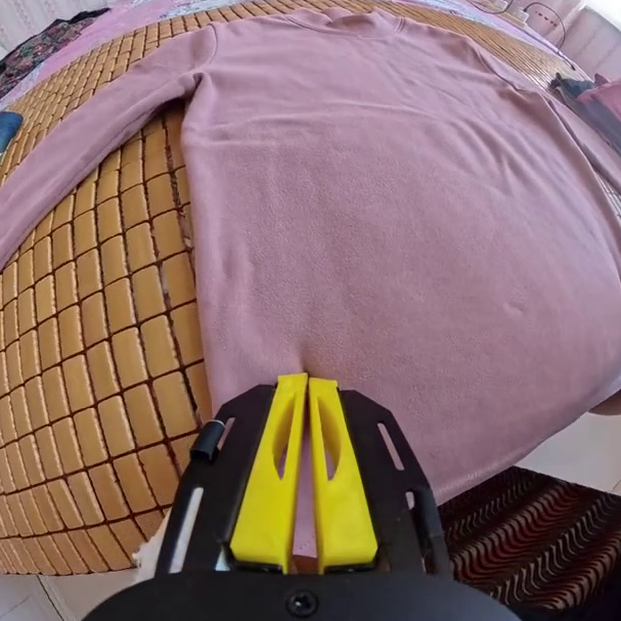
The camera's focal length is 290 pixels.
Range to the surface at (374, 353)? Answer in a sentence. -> The distance from the camera to the surface at (374, 353) is 15.7cm.
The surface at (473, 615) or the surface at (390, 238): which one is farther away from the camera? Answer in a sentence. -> Comparing the surface at (390, 238) and the surface at (473, 615), the more distant object is the surface at (390, 238).
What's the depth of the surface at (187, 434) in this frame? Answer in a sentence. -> Relative to the camera, the surface at (187, 434) sits at a depth of 13.6cm.
